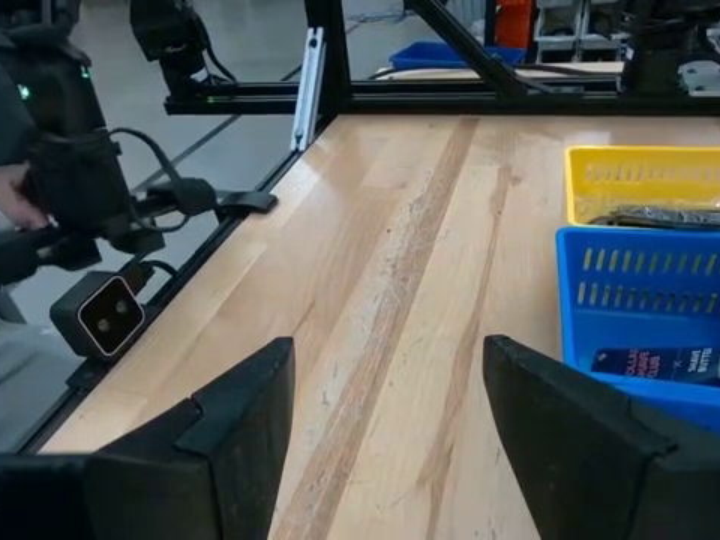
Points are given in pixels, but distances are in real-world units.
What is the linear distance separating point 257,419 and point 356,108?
605 millimetres

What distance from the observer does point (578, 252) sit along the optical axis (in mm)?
295

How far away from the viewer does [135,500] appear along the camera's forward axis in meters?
0.040

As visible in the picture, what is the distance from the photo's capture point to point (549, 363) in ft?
0.294

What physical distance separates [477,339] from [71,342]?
266mm

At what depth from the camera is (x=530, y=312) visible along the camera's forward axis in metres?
0.321

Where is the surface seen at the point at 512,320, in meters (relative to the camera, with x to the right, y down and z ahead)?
(0.098, 0.033, 0.318)

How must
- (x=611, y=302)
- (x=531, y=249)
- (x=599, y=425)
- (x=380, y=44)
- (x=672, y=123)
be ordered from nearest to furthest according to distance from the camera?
(x=599, y=425) → (x=611, y=302) → (x=531, y=249) → (x=672, y=123) → (x=380, y=44)

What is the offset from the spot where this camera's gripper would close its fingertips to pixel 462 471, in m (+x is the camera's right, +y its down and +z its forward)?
(0.045, 0.081, 0.132)

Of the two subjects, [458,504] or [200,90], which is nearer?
[458,504]

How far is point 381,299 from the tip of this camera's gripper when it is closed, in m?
0.238

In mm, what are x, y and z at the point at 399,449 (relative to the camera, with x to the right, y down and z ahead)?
(21, 94, 254)

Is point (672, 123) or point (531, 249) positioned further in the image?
point (672, 123)

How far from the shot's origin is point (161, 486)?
45 mm

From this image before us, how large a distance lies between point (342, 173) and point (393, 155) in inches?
2.47

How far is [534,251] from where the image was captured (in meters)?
0.371

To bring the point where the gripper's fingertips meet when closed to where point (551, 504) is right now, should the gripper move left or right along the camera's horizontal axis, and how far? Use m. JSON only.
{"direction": "right", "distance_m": 0.025}

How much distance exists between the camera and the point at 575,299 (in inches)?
12.26

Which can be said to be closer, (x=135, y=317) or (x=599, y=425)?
(x=599, y=425)

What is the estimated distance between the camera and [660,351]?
24.8 cm

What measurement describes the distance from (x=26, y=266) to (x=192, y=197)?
0.421ft

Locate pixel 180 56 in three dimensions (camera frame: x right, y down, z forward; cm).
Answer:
(-25.0, -29.8, 66.3)

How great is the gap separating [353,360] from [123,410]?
145 millimetres

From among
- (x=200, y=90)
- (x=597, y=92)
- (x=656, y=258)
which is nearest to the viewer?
(x=656, y=258)

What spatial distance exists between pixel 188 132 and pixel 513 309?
2988mm

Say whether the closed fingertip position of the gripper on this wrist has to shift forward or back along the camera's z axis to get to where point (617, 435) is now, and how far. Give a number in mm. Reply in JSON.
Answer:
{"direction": "back", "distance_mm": 46}

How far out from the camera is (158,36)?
25.05 inches
